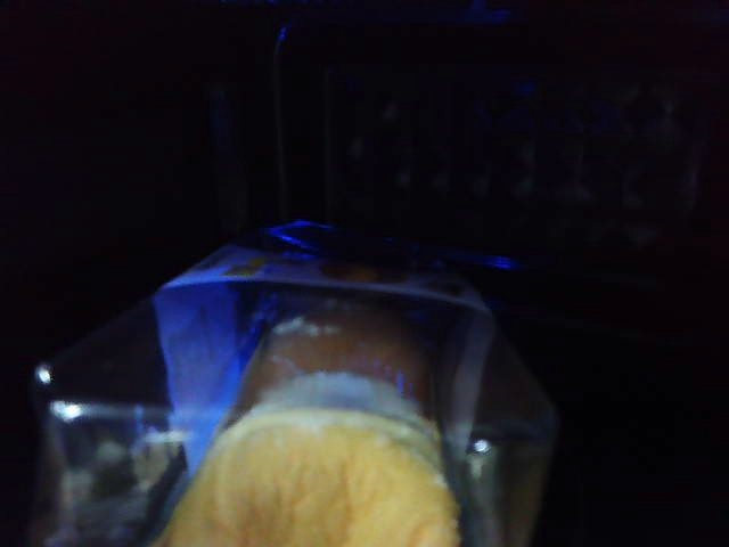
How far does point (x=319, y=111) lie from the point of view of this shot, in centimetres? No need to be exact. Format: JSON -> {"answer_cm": 35}
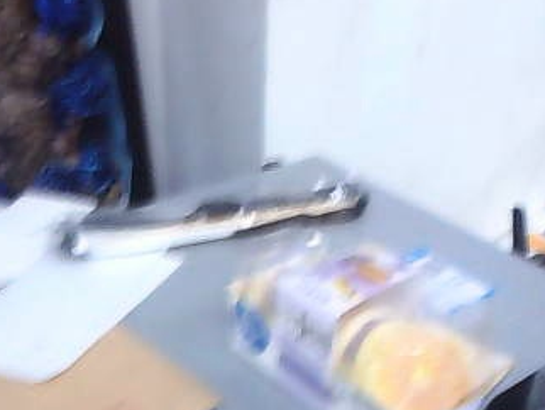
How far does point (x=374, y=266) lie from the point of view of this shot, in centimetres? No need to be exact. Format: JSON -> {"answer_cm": 36}
